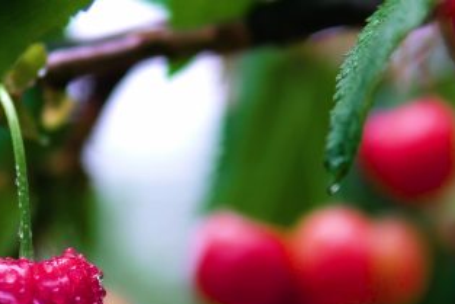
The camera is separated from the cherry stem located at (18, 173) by 27 cm.
